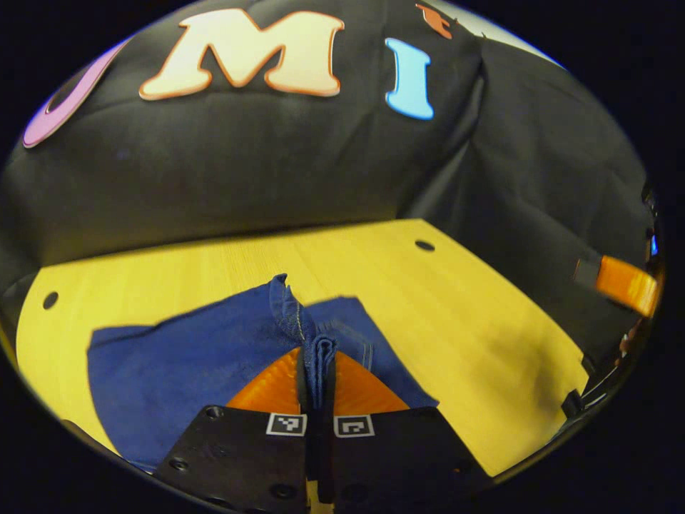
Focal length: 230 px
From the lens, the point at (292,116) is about 32 centimetres away.
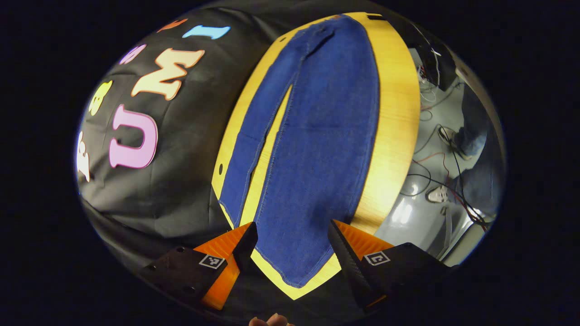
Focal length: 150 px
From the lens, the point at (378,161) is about 14 centimetres away.
